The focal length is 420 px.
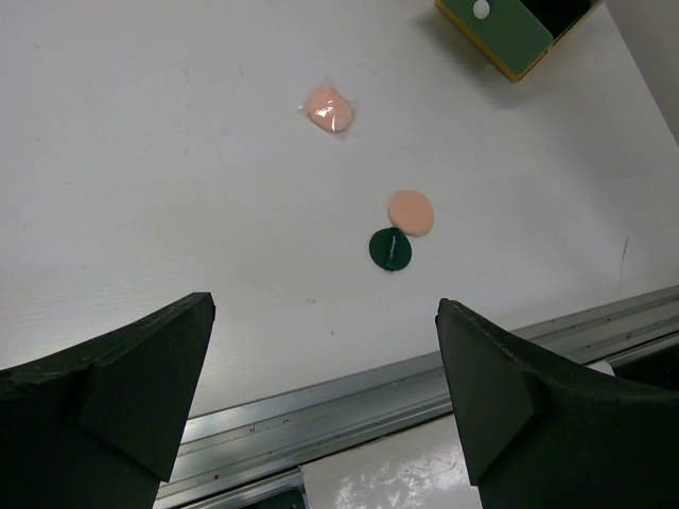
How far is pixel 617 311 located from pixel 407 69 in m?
0.44

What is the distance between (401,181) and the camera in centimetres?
52.2

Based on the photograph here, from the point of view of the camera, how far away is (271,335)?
0.42 metres

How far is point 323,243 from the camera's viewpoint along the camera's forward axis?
0.47 m

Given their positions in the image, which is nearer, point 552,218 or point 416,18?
point 552,218

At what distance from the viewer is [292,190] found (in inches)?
18.67

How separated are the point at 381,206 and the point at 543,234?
23.7 centimetres

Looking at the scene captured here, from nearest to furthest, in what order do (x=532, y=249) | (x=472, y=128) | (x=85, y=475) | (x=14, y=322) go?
(x=85, y=475)
(x=14, y=322)
(x=532, y=249)
(x=472, y=128)

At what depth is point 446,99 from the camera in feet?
1.94

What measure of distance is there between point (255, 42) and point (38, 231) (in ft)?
1.09

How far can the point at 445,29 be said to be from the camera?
0.64 metres

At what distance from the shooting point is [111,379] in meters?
0.08

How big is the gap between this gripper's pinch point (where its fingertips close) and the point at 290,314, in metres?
0.29

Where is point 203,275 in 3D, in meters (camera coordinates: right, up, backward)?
(-0.136, -0.017, -0.416)

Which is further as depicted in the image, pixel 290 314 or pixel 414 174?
pixel 414 174

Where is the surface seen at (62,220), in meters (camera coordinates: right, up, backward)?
(-0.264, 0.037, -0.393)

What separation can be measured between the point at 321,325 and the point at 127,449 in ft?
1.14

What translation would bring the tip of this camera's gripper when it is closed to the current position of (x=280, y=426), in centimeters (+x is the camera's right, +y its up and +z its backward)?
(-5.1, -14.6, -25.2)

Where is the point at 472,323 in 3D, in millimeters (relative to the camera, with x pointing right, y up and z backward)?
(36, -18, -114)

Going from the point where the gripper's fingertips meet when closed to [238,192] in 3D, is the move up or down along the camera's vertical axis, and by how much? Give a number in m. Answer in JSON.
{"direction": "up", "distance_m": 0.089}

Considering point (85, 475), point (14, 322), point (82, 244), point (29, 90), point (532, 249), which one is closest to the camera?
point (85, 475)

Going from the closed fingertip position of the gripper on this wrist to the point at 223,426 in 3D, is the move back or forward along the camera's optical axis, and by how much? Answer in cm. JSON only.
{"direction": "forward", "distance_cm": 23.5}

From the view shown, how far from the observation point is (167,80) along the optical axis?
18.58 inches

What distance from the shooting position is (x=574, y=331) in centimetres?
53.3

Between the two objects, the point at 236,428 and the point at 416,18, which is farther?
the point at 416,18

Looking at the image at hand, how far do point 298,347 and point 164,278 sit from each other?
0.15 m

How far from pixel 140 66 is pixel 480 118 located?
448 mm
